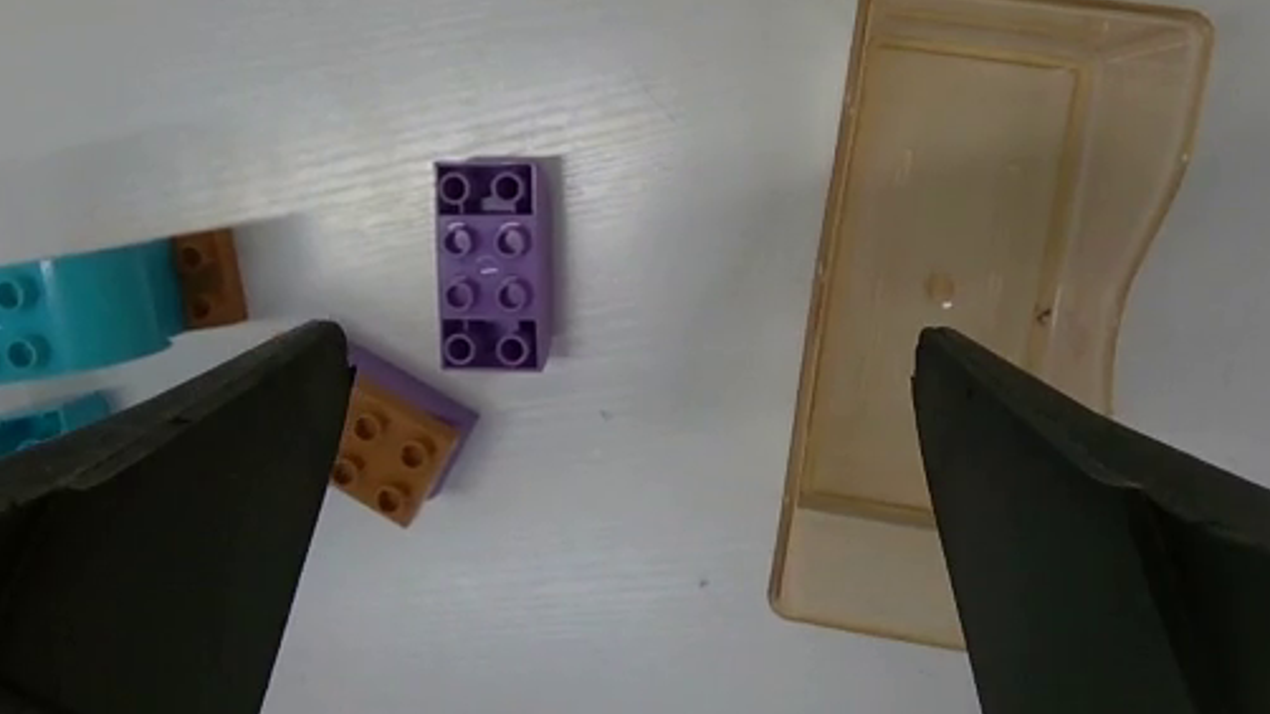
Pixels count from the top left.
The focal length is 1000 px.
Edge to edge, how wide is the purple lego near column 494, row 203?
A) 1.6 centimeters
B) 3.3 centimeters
B)
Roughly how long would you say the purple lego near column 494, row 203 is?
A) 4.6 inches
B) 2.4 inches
B)
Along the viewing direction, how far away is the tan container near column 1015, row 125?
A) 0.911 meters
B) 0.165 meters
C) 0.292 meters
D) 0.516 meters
C)
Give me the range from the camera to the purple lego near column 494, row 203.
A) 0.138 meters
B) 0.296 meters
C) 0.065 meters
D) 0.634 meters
B)
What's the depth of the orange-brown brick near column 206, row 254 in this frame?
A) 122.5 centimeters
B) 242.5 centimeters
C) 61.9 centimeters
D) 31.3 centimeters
D)
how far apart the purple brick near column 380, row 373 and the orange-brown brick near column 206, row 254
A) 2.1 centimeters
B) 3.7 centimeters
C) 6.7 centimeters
C)
